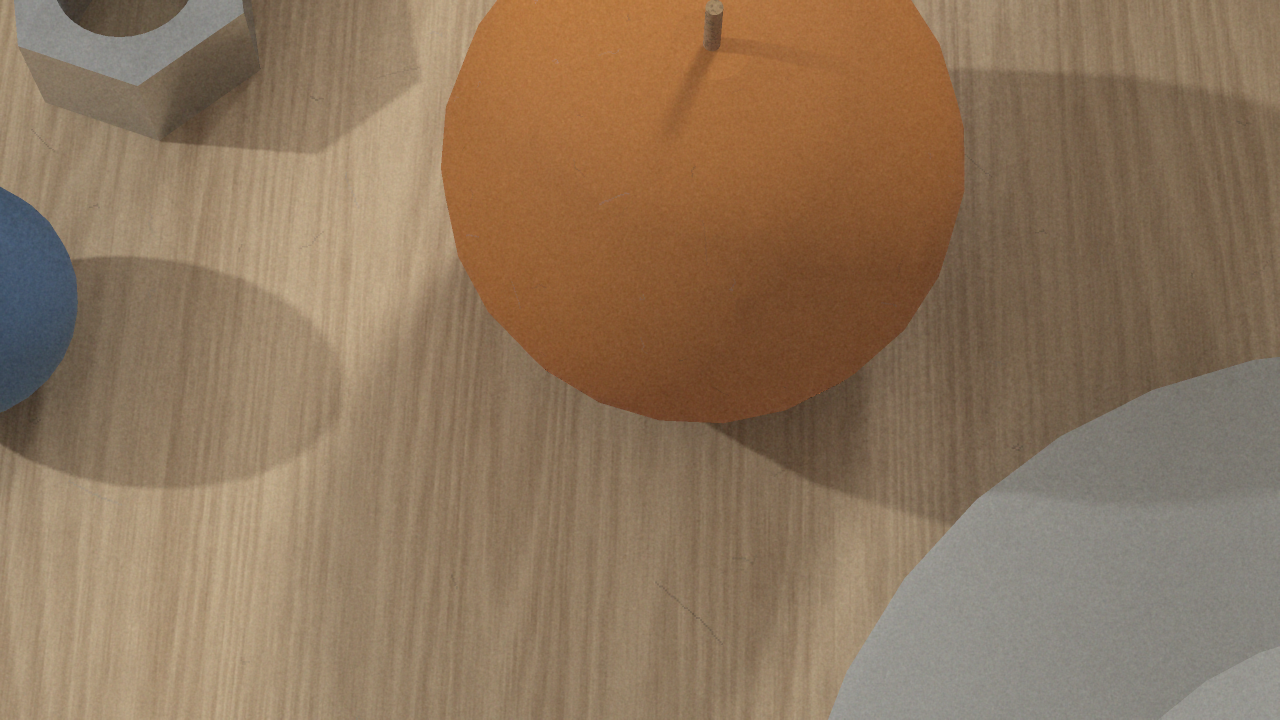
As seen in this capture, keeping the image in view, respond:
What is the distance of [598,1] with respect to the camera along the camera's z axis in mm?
339

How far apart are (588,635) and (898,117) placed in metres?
0.101

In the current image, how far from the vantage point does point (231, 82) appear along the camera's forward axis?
0.412 metres

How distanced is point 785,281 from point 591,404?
2.70 inches

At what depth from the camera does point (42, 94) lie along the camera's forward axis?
1.346ft

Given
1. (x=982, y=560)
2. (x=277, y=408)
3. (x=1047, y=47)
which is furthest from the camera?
(x=1047, y=47)

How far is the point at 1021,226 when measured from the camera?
40.6 centimetres

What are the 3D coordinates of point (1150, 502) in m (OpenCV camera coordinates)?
(0.082, 0.023, 0.373)

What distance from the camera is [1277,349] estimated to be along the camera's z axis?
39.8 cm

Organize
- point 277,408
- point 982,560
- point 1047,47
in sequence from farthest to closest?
point 1047,47 > point 277,408 > point 982,560

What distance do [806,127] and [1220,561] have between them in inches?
4.12

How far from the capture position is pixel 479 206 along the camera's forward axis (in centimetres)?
34.7

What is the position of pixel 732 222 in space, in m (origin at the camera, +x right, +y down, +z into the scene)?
(0.013, -0.020, 0.330)

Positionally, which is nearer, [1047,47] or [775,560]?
[775,560]

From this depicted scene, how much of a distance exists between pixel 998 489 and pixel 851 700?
0.138 feet

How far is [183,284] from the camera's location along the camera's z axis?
40.1cm

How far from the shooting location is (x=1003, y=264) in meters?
0.404

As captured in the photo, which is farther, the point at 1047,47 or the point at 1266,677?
the point at 1047,47

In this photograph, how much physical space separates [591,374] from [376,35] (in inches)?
3.93

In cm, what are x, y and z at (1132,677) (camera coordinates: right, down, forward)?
(7.8, 5.0, 37.0)

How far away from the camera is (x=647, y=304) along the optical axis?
33.6cm

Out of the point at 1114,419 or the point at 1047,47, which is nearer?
the point at 1114,419

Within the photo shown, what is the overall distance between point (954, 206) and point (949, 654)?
7.0 centimetres
